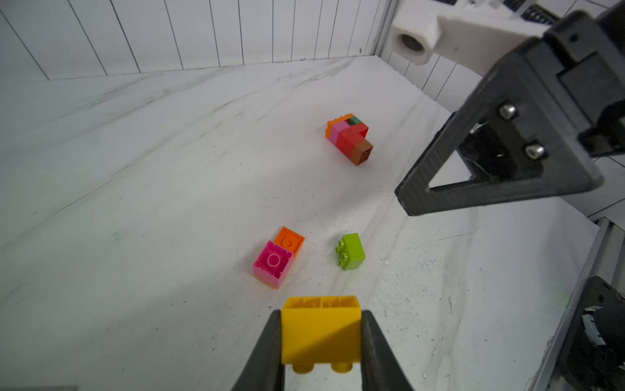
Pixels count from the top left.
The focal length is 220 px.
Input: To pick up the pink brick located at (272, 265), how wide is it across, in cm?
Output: 3.4 centimetres
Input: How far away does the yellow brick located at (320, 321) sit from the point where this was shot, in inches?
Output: 3.2 inches
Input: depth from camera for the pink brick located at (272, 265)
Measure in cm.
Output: 22.1 centimetres
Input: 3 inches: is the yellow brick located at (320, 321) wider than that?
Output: no
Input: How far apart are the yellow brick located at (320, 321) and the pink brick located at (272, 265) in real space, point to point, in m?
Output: 0.150 metres
